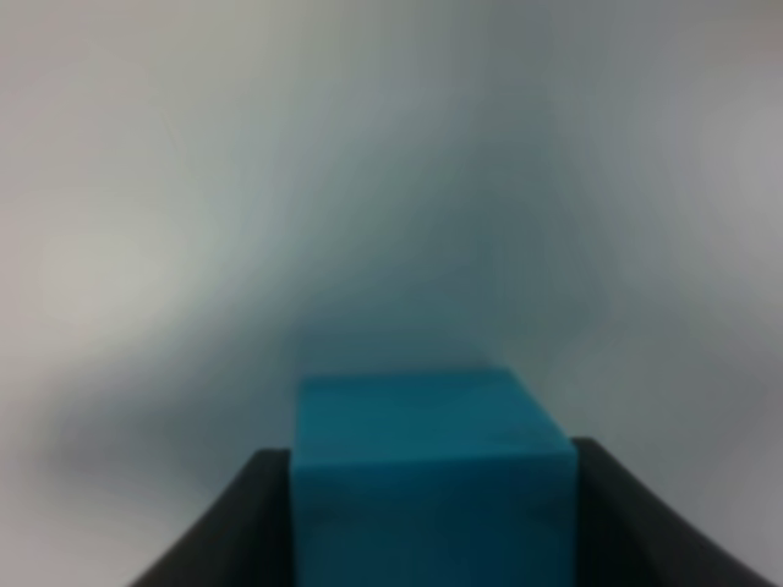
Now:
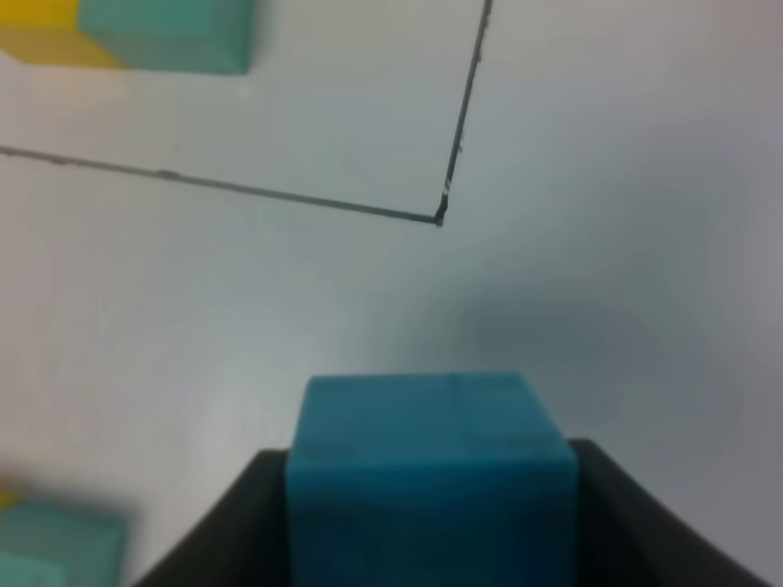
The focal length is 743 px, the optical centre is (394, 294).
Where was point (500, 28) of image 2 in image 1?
out of view
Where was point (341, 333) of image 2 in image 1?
out of view
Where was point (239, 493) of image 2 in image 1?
on the gripper
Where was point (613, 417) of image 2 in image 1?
out of view
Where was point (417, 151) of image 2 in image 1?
out of view
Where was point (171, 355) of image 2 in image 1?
out of view
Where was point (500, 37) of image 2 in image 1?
out of view
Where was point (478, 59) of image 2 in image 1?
out of view
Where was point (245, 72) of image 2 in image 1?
out of view
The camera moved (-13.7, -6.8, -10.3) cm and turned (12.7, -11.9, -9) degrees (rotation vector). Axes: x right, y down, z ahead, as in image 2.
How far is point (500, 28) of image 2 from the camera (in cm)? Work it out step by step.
In image 1: out of view, so can't triangulate
Estimated depth ~ 25.1 cm
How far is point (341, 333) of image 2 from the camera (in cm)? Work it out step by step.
In image 1: out of view, so can't triangulate
Estimated depth ~ 24.7 cm
